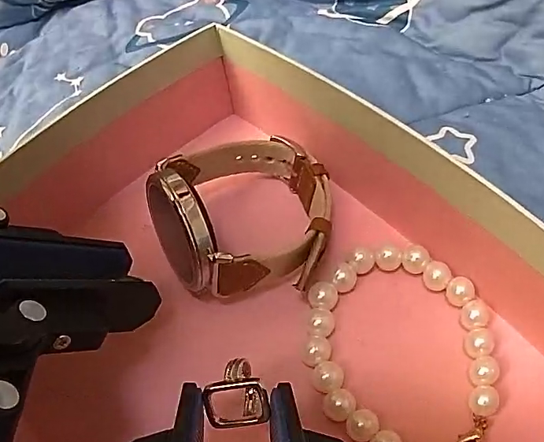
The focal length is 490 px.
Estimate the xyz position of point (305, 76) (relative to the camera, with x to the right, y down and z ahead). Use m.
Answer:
(0.011, -0.048, 0.157)

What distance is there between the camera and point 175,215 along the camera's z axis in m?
0.14

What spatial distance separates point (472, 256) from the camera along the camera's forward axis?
0.14 m

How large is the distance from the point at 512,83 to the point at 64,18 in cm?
25.6

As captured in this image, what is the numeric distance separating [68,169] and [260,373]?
4.00 inches

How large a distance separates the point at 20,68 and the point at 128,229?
141 mm

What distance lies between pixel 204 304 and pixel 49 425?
0.07 metres

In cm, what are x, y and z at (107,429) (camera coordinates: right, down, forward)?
(-5.2, 6.6, 13.8)

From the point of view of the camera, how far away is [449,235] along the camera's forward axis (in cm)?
14.6

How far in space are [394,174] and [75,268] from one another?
0.344ft

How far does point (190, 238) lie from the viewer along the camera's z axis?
0.463 feet

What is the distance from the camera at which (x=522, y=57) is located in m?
0.21

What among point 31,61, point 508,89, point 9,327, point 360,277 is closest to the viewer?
point 9,327

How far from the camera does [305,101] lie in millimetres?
165

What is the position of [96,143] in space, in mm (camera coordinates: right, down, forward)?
(-65, -30, 172)

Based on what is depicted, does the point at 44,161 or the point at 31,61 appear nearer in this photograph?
the point at 44,161

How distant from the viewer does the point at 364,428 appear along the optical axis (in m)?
0.13

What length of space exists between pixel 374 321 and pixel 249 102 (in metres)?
0.10

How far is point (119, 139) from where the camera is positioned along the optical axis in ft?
0.58

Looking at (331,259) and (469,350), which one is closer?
(469,350)

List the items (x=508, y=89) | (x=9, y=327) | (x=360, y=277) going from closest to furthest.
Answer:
(x=9, y=327), (x=360, y=277), (x=508, y=89)

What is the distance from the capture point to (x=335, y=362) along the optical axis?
144mm

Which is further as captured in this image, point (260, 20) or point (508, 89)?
point (260, 20)
